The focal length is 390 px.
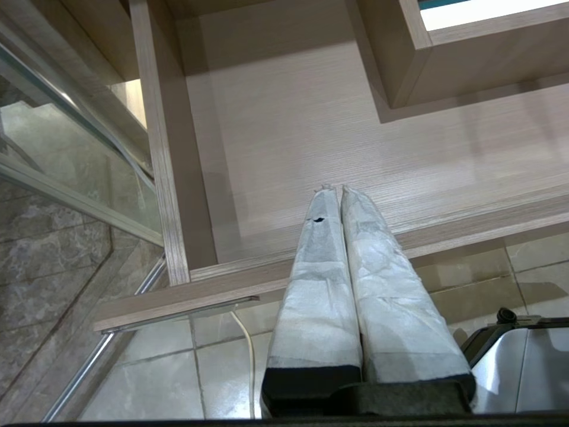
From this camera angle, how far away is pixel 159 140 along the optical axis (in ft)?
1.156

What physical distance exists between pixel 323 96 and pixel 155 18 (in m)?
0.207

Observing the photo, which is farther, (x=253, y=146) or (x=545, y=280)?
(x=545, y=280)

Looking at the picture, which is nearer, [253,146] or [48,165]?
[48,165]

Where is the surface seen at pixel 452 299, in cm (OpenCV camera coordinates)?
(29.7, 15.3, 65.5)

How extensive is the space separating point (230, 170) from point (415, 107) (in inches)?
9.62

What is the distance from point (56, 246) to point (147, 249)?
0.179 meters

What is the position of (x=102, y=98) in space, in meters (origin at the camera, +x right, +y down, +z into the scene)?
(-0.237, -0.150, 0.516)

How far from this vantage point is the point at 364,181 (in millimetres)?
458

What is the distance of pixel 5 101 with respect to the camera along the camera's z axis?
13.90 inches

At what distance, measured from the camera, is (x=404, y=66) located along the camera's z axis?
402mm

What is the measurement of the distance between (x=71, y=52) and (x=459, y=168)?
46.3cm

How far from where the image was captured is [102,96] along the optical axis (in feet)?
1.675

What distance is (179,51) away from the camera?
1.651 feet

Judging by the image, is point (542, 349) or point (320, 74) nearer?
point (542, 349)

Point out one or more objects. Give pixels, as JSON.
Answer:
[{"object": "thin white cable", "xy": [252, 372]}]

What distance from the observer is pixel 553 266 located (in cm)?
65.6

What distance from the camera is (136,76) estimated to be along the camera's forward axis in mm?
568
